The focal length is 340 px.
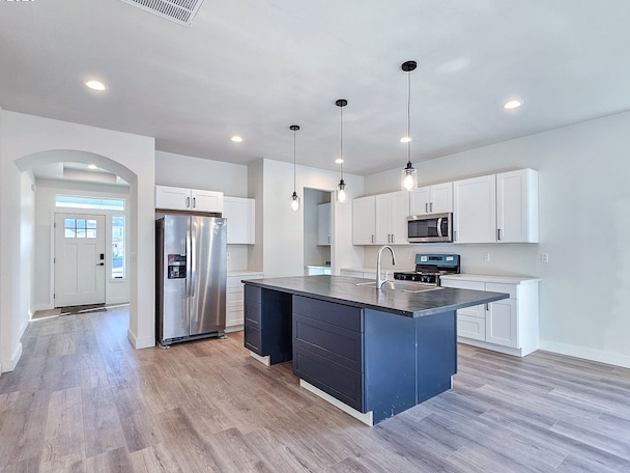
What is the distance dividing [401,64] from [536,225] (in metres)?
2.80

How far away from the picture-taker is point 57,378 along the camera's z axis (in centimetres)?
331

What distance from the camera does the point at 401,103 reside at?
10.7 ft

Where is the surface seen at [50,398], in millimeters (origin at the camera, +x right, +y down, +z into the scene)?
(-2205, 1352, 2861)

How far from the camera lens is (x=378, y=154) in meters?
5.06

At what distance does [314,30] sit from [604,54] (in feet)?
6.93

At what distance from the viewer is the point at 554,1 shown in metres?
1.89

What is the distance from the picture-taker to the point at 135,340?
14.1 ft

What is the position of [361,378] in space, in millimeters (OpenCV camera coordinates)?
(322, 984, 2346)

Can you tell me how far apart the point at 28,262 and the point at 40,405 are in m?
4.15

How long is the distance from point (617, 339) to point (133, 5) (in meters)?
5.12

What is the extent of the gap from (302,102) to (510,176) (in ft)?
8.96

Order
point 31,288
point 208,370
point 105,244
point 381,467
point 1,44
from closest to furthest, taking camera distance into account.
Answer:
point 381,467, point 1,44, point 208,370, point 31,288, point 105,244

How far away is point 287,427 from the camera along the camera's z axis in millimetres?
2362

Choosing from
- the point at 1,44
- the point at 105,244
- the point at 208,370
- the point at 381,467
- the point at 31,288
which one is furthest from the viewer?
the point at 105,244

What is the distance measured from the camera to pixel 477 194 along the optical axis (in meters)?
4.45

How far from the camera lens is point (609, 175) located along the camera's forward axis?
358 cm

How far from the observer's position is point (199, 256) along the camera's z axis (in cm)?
451

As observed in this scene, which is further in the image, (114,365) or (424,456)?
(114,365)

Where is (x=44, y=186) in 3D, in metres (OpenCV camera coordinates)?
(-5.44, -1.01, 6.90)

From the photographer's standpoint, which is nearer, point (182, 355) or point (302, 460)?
point (302, 460)

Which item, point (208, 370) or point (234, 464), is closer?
point (234, 464)

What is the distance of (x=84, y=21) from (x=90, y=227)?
641 cm
